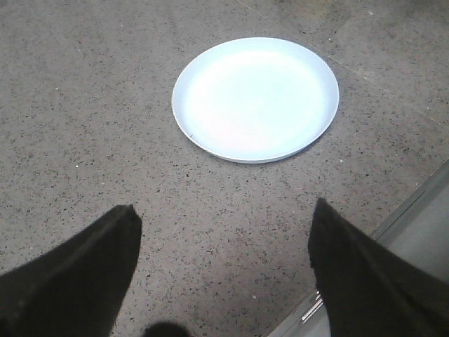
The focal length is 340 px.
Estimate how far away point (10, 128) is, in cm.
41.5
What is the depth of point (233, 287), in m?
0.29
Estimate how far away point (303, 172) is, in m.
0.34
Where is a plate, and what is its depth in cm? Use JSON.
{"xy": [256, 98], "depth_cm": 40.1}
